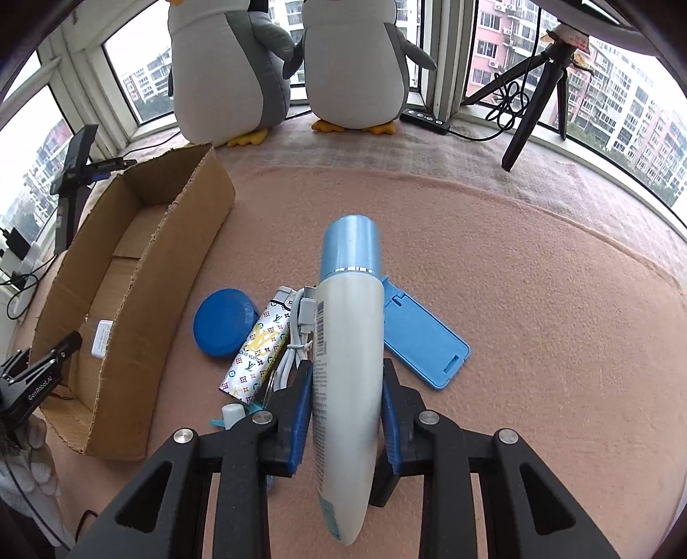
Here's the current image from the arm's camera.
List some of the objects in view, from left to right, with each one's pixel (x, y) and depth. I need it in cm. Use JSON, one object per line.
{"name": "blue round container", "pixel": [223, 322], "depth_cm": 16.4}
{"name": "white patterned lighter", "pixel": [253, 363], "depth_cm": 14.5}
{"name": "white charging cable", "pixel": [302, 316], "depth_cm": 15.6}
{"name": "black power strip", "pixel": [424, 120], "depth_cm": 27.9}

